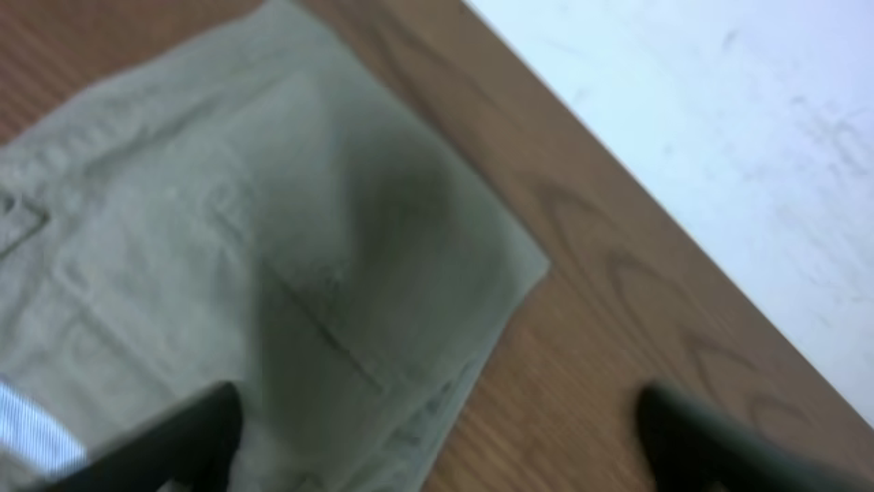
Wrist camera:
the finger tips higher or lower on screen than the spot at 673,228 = Lower.
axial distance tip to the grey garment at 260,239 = 13.6 centimetres.
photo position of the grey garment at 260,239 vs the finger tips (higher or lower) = Higher.
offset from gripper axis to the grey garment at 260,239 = Left by 9.3 centimetres, down by 2.5 centimetres.
